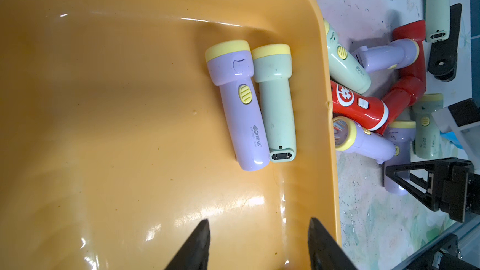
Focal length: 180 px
Is the orange tray seen at x=118, y=165 at a distance of less than 27 centimetres from the tips of the gripper fingers? Return JSON.
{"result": true}
